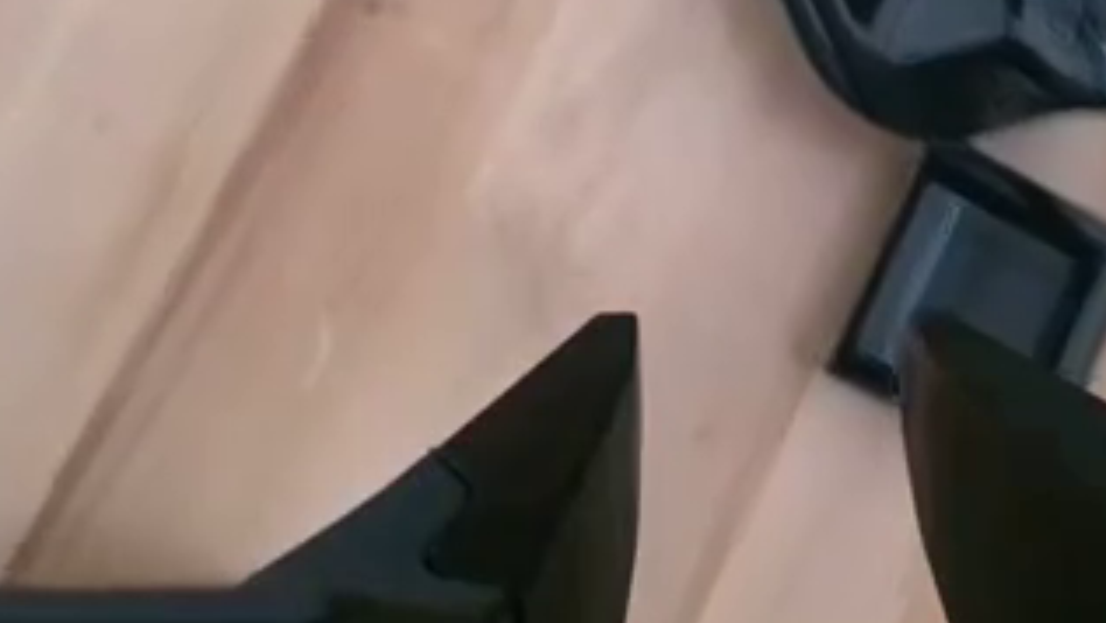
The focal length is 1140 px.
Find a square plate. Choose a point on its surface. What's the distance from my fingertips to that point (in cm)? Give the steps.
Where the fingertips would meet: at (782, 374), depth ≈ 11.0 cm
Square plate: at (1006, 264), depth ≈ 27.0 cm
Ahead = object depth - fingertip depth = 27.0 - 11.0 = 16.0 cm
Right of the fingertips ≈ 6.8 cm
Down from the fingertips ≈ 0.2 cm
Straight-line distance = √(ahead² + right² + down²) = √(16.0² + 6.8² + 0.2²) = 17.4 cm
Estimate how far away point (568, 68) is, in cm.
25.8
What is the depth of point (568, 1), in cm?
25.9
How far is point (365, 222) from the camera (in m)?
0.247
